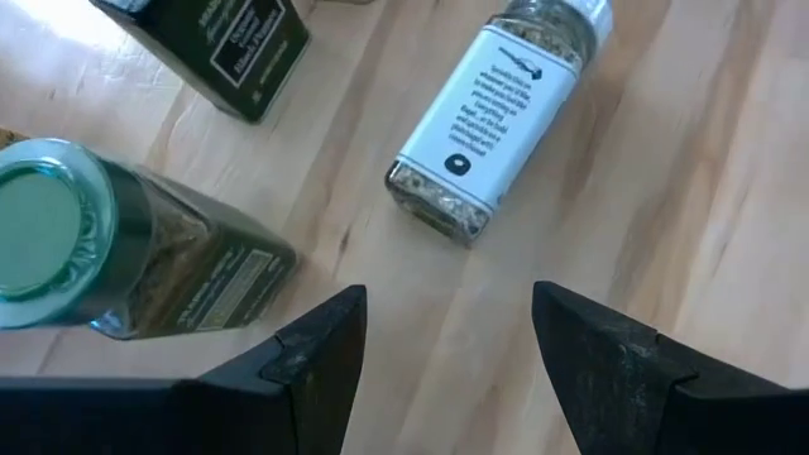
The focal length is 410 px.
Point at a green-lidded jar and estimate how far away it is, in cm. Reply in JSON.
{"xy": [135, 259], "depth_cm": 10.0}
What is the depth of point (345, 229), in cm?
19.5
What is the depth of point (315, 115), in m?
0.206
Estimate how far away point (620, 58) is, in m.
0.194
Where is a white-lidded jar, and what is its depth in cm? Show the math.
Location: (482, 128)
Endpoints: (455, 71), (545, 129)
Span in the image = √((545 − 455)² + (129 − 71)²) = 107 px
Real span ≈ 3.9 cm
Depth = focal length × real span ÷ span in the image = 410 × 3.9 ÷ 107 = 14.9 cm
